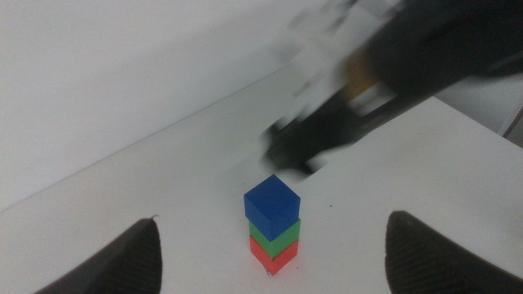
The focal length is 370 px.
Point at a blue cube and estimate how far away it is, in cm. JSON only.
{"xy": [271, 199], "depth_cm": 44.5}
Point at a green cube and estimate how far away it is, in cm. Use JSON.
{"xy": [273, 247], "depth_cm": 47.9}
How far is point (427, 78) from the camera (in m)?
0.234
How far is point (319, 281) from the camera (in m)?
0.535
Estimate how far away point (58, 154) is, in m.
0.647
